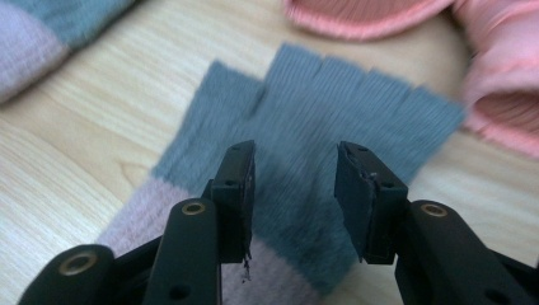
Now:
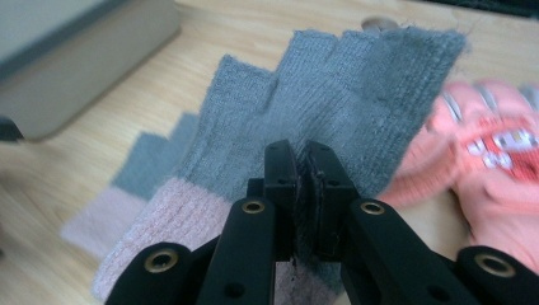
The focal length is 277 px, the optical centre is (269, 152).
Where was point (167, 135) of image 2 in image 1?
out of view
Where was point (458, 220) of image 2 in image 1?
[458, 62]
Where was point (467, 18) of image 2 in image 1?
out of view
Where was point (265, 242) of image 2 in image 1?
on the gripper
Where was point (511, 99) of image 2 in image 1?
out of view
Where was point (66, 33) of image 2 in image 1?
out of view
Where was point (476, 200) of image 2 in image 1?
[494, 8]
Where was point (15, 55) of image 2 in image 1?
out of view
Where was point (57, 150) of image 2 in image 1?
out of view
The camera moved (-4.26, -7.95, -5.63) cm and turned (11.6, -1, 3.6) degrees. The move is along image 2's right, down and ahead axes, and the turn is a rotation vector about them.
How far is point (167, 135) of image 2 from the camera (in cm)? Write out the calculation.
Match in image 1: out of view, so can't triangulate
Depth: about 28.6 cm
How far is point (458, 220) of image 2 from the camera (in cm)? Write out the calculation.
Match in image 1: (458, 62)
Lens distortion: small
Without the rotation = (458, 62) rotated by (-11.6, 1, -3.6) degrees = (452, 109)
Disparity in y = 109 - 220 = -111 px
Pixels from centre = 109 - 152 = -43 px
Depth = (focal length * move down - pixels from centre * move ahead) / disparity = (277 * (-7.95) - (-43) * (-5.63)) / (-111) = (-2202.15 - 242.09) / (-111) = -2444.24 / (-111) = 22.0 cm
